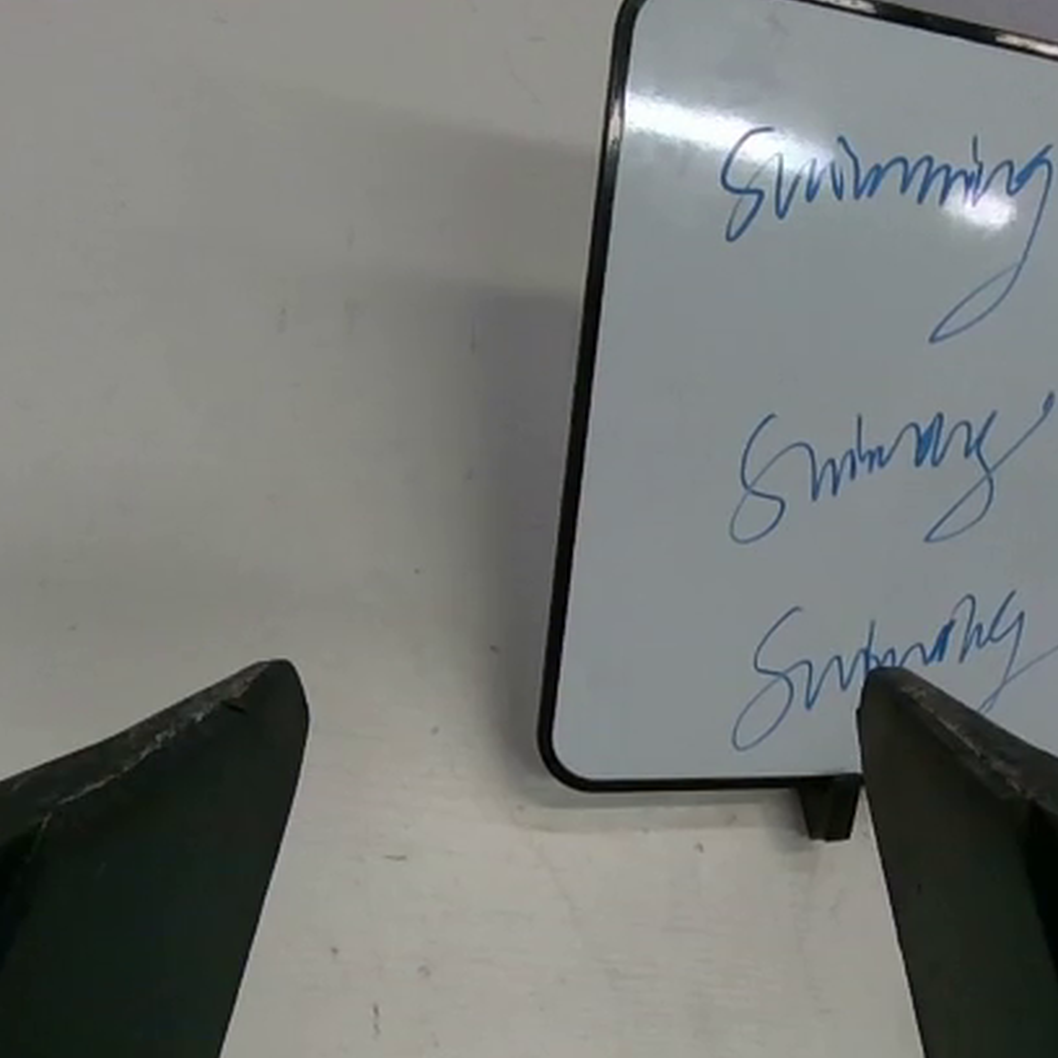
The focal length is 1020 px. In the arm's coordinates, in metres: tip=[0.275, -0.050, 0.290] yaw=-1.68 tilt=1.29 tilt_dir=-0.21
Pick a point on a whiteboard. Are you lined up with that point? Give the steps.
Whiteboard: at (1015, 374)
Where the gripper would land if lowered vertically: (378, 869)
Error right in the picture ≈ 0.215 m
Error up in the picture ≈ 0.181 m
Picture right, in the arm's axes = (cos(yaw), sin(yaw)) = (cos(-1.68), sin(-1.68)) = (-0.109, -0.994)
Picture up, in the arm's axes = (-sin(yaw), cos(yaw)) = (0.994, -0.109)
Move = error right · picture right + error up · picture up = 0.215 · (-0.109, -0.994) + 0.181 · (0.994, -0.109) = (0.156, -0.233) m
New position = tip + move = (0.275, -0.050) + (0.156, -0.233) = (0.431, -0.283) m
Distance to move = √(0.156² + (-0.233)²) = 0.280 m
Lined up (within 0.02 m)? 0.280 ≥ 0.02, so no
